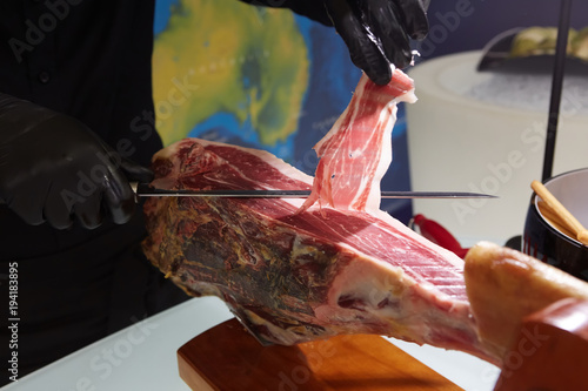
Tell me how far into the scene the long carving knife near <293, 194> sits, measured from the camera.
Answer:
About 25.0 in from the camera.
